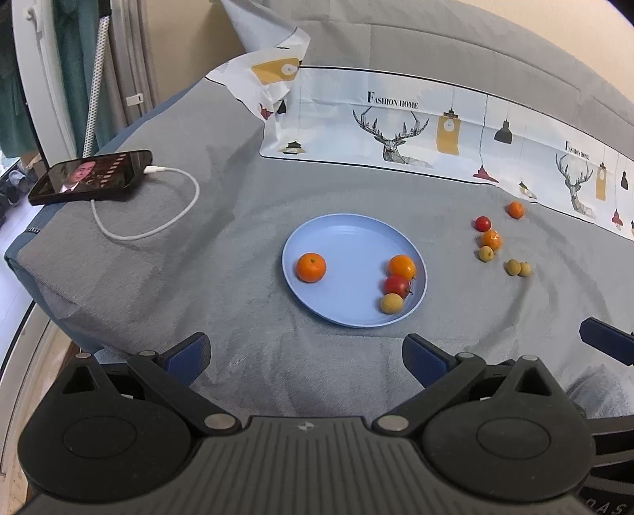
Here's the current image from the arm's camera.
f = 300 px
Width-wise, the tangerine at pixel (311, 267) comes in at 4.1 centimetres.
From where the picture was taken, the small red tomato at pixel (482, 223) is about 48.3 centimetres away.
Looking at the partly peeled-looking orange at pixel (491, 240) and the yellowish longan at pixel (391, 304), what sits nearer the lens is the yellowish longan.
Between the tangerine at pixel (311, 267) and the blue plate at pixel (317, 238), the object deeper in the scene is the blue plate.
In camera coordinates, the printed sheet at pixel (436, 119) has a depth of 62.8 centimetres.
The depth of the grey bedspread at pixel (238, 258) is 40.8 centimetres.
